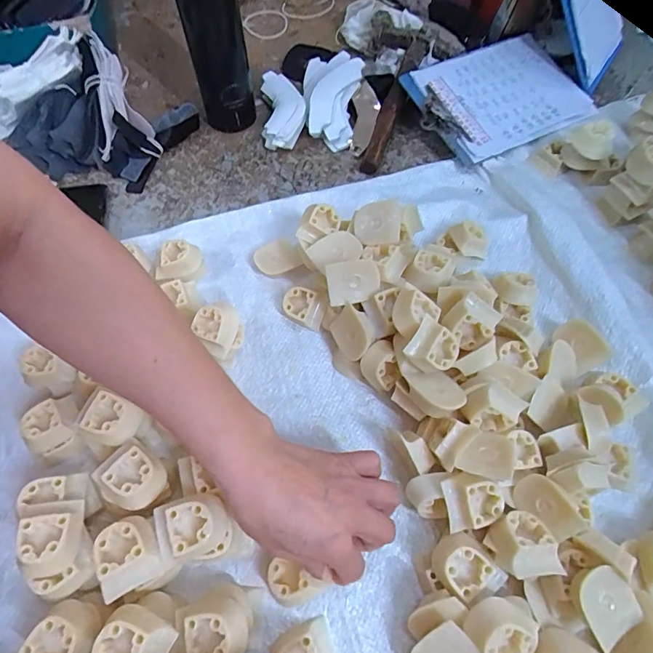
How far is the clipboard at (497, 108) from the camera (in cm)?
58.1
